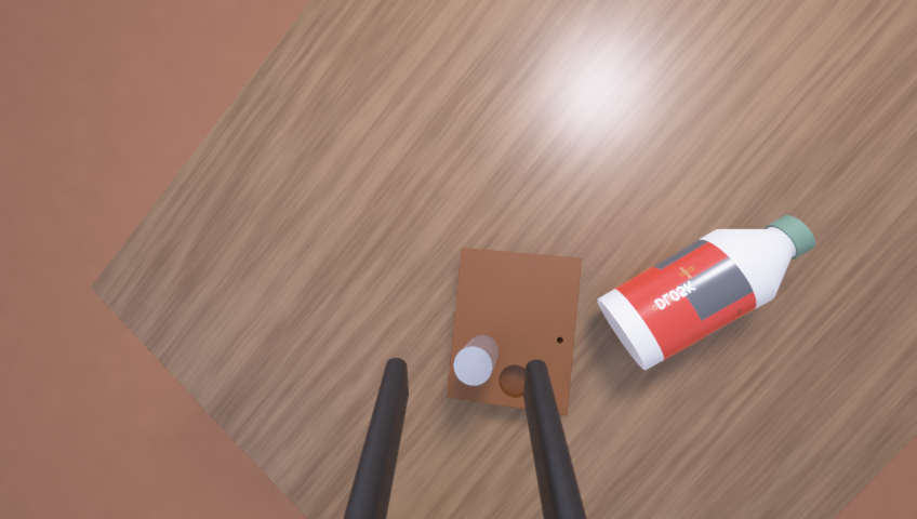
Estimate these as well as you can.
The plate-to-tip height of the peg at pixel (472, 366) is 6.2 cm.
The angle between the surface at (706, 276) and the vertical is 70 degrees.
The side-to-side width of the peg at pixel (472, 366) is 2.7 cm.
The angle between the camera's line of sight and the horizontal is 80 degrees.
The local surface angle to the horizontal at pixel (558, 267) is 0 degrees.
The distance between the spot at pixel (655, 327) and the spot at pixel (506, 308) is 11.2 cm.
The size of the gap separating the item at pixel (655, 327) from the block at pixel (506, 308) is 1.5 cm.
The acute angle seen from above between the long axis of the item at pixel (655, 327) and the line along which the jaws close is 32 degrees.
